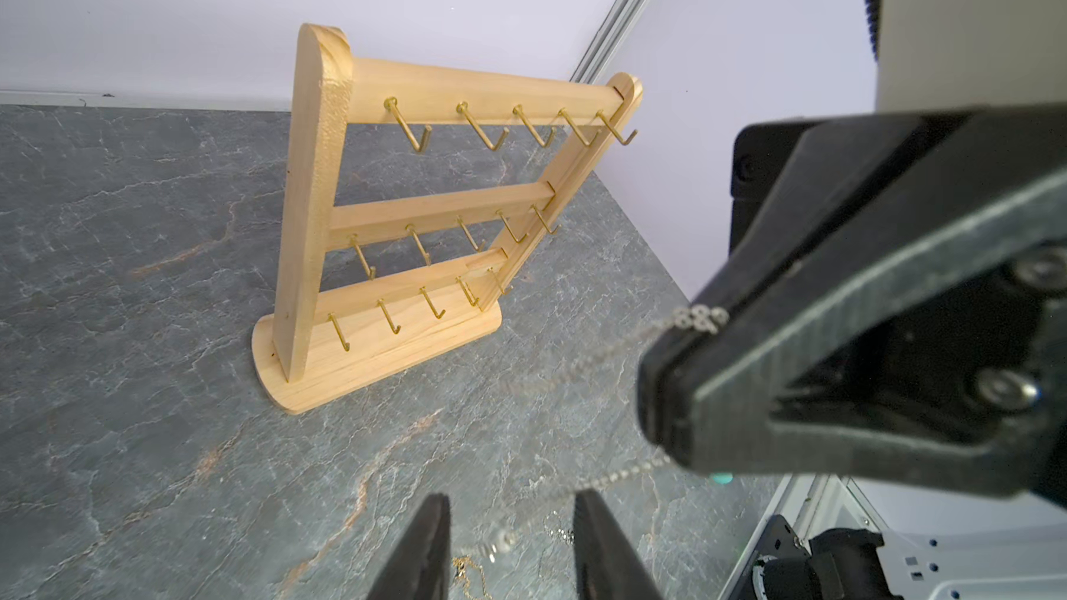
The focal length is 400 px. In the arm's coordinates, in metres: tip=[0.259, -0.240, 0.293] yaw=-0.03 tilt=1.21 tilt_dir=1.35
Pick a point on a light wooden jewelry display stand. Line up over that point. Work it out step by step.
Light wooden jewelry display stand: pixel (311, 196)
Spot straight below the gripper: (505, 514)
Error right in the image ≈ -0.076 m
Error up in the image ≈ 0.131 m
Image right, in the arm's axes = (cos(yaw), sin(yaw)) = (cos(-0.03), sin(-0.03)) = (1.000, -0.030)
Image up, in the arm's axes = (-sin(yaw), cos(yaw)) = (0.030, 1.000)
Move = error right × image right + error up × image up = -0.076 × (1.000, -0.030) + 0.131 × (0.030, 1.000) = (-0.072, 0.133) m
New position = tip + move = (0.259, -0.240) + (-0.072, 0.133) = (0.187, -0.107) m
Distance to move = √((-0.072)² + 0.133²) = 0.151 m
Already lined up (within 0.02 m)? 0.151 ≥ 0.02, so no
